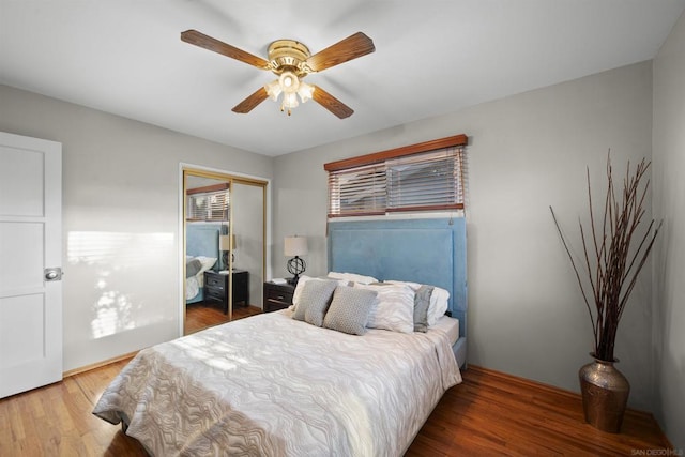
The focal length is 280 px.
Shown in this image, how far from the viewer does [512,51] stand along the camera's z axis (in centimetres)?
195

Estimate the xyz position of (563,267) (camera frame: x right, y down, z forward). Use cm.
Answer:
(181, 32, 231)

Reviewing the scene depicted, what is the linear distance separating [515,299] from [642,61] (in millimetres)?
2002

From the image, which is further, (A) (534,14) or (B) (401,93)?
(B) (401,93)

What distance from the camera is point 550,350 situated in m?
2.37

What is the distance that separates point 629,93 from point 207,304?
4810 mm

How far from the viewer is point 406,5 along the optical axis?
5.10 ft

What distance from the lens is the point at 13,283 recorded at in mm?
2332

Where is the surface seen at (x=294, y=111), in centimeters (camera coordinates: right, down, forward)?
(-49, -120, 291)

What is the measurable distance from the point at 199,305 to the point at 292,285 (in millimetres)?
1307

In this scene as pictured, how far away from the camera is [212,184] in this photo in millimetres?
3891

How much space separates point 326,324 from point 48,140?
2.94 metres

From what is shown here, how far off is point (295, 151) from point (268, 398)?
3.55 meters

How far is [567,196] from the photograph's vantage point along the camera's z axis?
2307 millimetres

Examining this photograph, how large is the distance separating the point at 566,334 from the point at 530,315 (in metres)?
0.27

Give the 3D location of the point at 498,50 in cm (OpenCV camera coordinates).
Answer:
(106, -121, 193)

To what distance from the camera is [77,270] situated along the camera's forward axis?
2.71 metres

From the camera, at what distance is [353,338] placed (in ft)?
7.00

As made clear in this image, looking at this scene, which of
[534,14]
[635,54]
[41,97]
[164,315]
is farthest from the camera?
[164,315]

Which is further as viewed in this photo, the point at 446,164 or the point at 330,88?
the point at 446,164

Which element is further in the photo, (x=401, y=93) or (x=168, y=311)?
(x=168, y=311)

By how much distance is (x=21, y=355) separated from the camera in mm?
2357

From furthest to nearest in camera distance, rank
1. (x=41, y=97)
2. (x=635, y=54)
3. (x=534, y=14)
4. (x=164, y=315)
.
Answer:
1. (x=164, y=315)
2. (x=41, y=97)
3. (x=635, y=54)
4. (x=534, y=14)
